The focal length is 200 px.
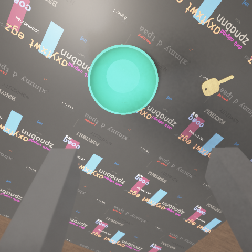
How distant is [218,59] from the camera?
12.19 inches

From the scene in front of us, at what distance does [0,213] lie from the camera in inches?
18.03

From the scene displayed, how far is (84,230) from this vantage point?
487mm

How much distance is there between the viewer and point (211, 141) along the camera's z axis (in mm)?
376

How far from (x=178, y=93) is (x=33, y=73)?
23.9 cm

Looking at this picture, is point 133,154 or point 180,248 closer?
point 133,154

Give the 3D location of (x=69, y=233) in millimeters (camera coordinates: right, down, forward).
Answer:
(-141, 268, 491)

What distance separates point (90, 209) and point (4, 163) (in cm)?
20.8

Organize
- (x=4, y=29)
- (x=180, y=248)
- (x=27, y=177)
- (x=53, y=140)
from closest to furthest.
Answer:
(x=4, y=29), (x=53, y=140), (x=27, y=177), (x=180, y=248)

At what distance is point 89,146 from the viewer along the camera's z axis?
37.8 centimetres

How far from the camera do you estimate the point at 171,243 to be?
0.513 m

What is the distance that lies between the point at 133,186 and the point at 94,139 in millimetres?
139

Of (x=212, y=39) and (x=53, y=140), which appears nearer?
(x=212, y=39)

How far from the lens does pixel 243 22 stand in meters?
0.287

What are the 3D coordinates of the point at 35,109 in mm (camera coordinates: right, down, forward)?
(-157, -28, 343)

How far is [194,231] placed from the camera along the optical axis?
1.614ft

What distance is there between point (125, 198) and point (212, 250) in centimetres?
174.7
